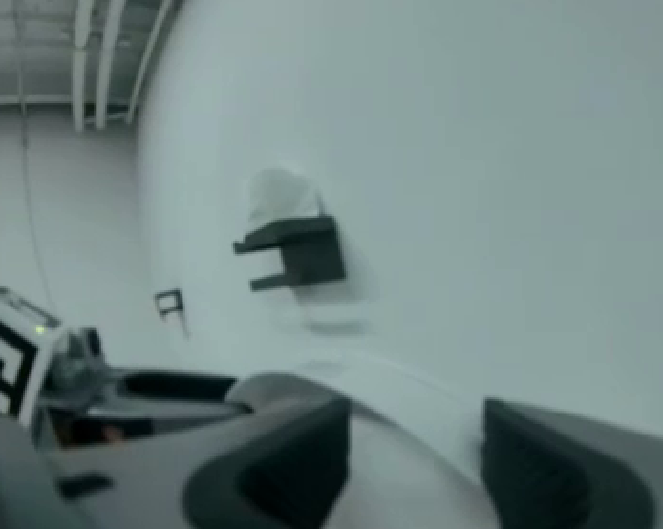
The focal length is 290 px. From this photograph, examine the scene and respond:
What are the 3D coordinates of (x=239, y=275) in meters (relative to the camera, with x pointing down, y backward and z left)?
(0.028, -0.731, 0.229)

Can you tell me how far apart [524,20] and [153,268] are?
6.990 feet

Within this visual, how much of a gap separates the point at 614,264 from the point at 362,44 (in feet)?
1.337

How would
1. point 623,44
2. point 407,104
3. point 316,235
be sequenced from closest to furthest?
1. point 623,44
2. point 407,104
3. point 316,235

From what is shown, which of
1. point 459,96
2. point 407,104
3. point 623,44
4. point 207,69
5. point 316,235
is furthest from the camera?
point 207,69

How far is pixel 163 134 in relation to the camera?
130.6cm

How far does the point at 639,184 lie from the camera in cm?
14.1

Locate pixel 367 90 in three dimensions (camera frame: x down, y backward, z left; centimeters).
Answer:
(-23.0, -34.6, -3.9)

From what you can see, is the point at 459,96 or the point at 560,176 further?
the point at 459,96

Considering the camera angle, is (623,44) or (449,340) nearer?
(623,44)

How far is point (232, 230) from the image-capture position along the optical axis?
728mm

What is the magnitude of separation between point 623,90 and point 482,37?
0.498 ft

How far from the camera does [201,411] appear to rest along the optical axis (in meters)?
0.161

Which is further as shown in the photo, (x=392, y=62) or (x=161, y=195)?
(x=161, y=195)

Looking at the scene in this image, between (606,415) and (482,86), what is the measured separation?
14.11 inches

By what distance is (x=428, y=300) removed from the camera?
323mm

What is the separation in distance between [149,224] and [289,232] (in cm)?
175.8

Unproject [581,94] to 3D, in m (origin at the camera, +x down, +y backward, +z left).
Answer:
(-0.152, -0.163, -0.205)

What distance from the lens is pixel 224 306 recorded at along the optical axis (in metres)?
0.861

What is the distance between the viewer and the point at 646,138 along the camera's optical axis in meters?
0.129

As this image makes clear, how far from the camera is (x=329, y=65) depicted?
1.299 ft

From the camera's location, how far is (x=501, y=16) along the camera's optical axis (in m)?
0.200

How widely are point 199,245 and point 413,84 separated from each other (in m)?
0.853
